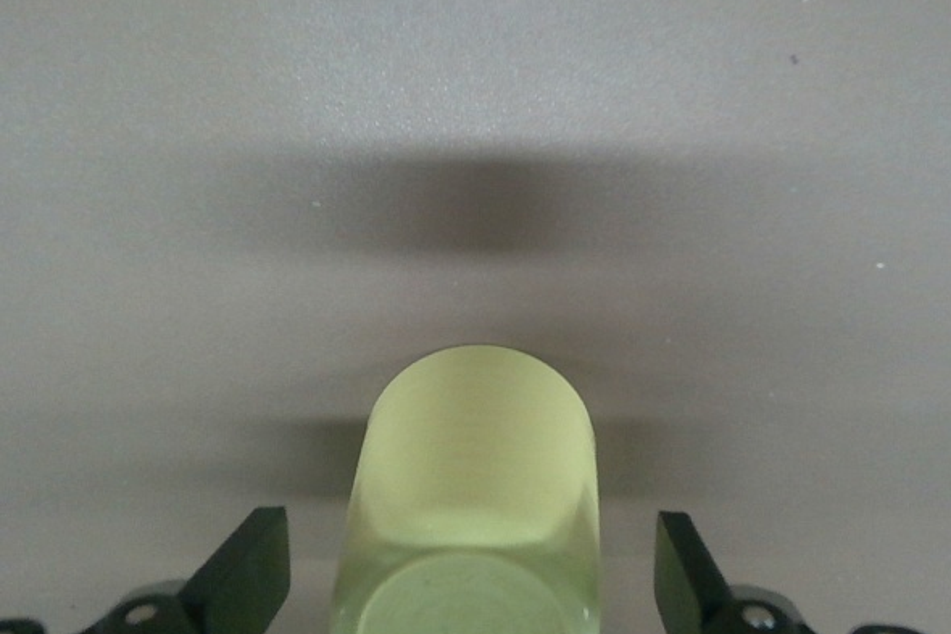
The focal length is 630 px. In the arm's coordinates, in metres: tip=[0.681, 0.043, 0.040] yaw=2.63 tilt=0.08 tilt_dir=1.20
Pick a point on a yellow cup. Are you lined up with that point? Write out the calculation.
Yellow cup: pixel (468, 531)
Going straight down, the gripper lands at: (478, 526)
Error right in the picture ≈ -0.001 m
Error up in the picture ≈ 0.021 m
Picture right, in the arm's axes = (cos(yaw), sin(yaw)) = (cos(2.63), sin(2.63)) = (-0.872, 0.490)
Picture up, in the arm's axes = (-sin(yaw), cos(yaw)) = (-0.490, -0.872)
Move = error right · picture right + error up · picture up = -0.001 · (-0.872, 0.490) + 0.021 · (-0.490, -0.872) = (-0.009, -0.019) m
Target = tip + move = (0.681, 0.043) + (-0.009, -0.019) = (0.672, 0.024) m
Length of the move = √((-0.009)² + (-0.019)²) = 0.021 m
Lined up (within 0.02 m)? 0.021 ≥ 0.02, so no
